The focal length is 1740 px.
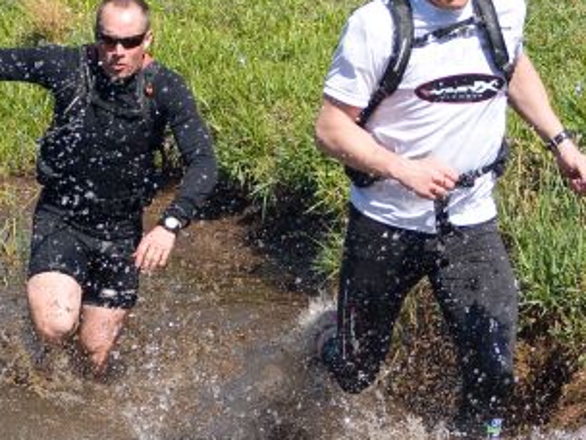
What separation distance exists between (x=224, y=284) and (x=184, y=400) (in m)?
1.88

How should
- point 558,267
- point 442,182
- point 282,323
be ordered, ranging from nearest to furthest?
point 442,182, point 558,267, point 282,323

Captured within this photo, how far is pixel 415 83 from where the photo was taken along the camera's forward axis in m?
5.59

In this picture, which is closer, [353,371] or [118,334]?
[353,371]

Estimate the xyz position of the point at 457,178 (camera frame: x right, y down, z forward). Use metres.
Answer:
(0.52, -0.13, 5.47)

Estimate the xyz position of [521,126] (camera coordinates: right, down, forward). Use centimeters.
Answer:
(114, -47, 871)

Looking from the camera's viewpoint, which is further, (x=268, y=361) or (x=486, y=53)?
(x=268, y=361)

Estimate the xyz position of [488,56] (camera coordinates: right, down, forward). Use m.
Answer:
(0.64, -0.53, 5.69)

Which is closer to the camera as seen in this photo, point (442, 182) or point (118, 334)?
point (442, 182)

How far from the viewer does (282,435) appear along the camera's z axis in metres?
7.10

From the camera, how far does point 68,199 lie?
7361mm

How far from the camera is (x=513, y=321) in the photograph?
5922 mm

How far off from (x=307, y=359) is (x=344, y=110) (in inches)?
89.5

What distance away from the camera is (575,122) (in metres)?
8.51

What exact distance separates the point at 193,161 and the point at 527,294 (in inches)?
57.8

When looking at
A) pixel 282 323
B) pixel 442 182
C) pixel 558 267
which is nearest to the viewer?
pixel 442 182

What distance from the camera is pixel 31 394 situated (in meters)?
7.63

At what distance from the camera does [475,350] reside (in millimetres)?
5928

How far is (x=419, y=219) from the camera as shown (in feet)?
19.1

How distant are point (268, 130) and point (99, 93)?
2873 millimetres

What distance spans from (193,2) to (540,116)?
8.99 meters

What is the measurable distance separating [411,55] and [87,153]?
210 cm

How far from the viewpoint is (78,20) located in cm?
1385
